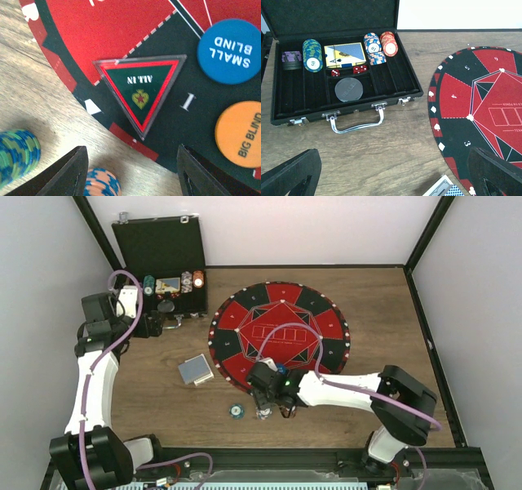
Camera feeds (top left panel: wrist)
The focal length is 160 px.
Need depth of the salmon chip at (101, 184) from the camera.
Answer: ~11 centimetres
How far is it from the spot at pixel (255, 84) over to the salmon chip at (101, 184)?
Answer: ~13 centimetres
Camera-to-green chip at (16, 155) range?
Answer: ~11 centimetres
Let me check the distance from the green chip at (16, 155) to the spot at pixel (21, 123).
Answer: ~3 centimetres
